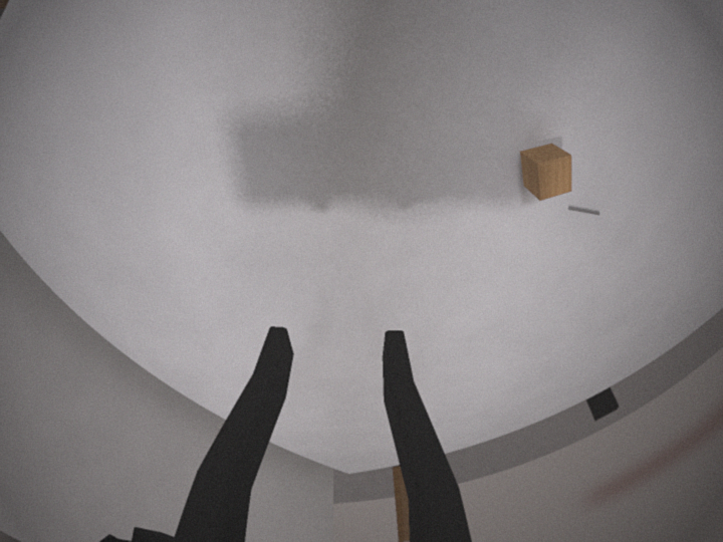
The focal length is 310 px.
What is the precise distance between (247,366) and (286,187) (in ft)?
0.682

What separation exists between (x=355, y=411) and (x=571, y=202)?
33.5 centimetres

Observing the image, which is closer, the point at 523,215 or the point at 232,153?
the point at 232,153

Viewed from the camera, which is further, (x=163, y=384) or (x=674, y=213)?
(x=163, y=384)

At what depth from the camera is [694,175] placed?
16.3 centimetres

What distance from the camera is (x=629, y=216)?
0.644ft

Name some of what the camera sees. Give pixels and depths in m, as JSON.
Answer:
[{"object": "cube", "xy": [546, 171], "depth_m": 0.150}]

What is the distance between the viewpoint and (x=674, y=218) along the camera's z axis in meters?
0.195

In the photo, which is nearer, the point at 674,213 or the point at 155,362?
the point at 674,213

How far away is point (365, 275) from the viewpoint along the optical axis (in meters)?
0.227

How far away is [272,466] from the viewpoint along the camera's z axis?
480mm

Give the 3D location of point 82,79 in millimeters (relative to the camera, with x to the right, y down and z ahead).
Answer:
(-183, -126, 115)

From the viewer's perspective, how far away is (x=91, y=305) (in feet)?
0.791

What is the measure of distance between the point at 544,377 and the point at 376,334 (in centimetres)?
26.7

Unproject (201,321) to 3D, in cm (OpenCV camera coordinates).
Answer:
(-14.7, 4.7, 25.5)

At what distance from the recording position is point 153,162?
0.528 ft

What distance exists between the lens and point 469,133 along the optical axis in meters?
0.162

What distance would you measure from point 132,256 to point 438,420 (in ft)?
1.401
